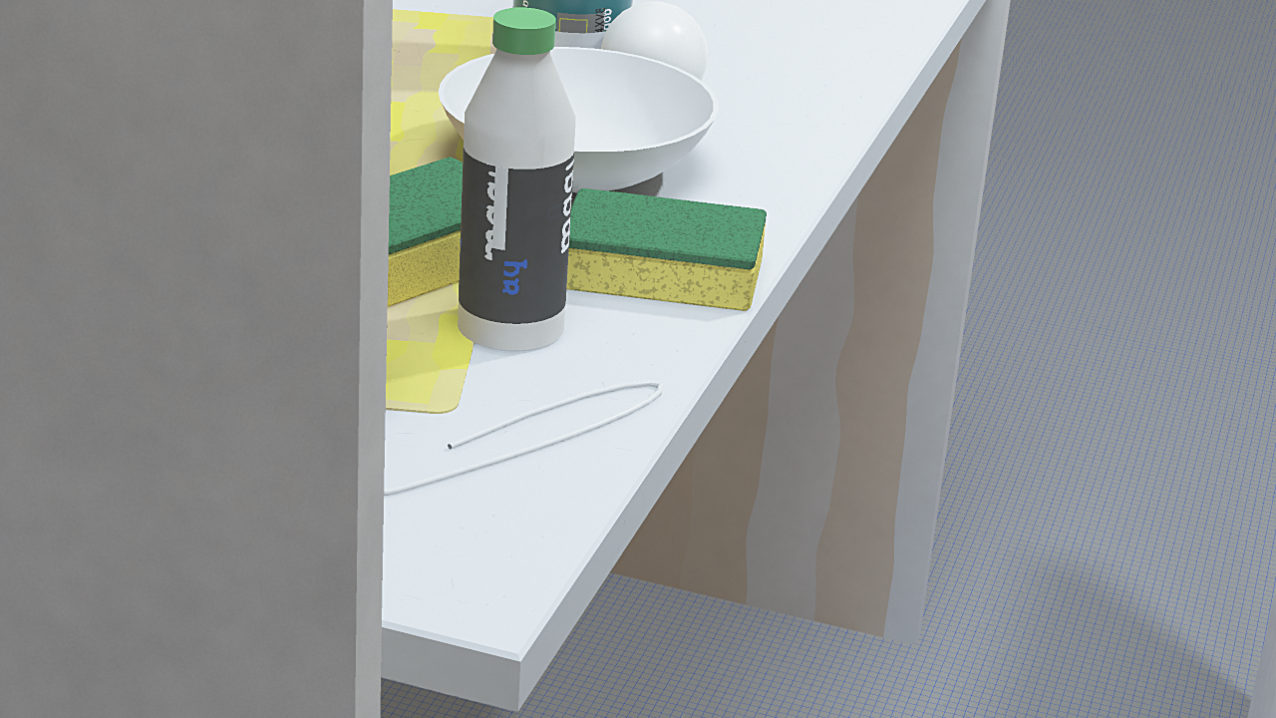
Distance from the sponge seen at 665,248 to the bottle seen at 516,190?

0.12 m

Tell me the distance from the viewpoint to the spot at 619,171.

1.35 m

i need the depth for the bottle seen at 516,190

1.17 m

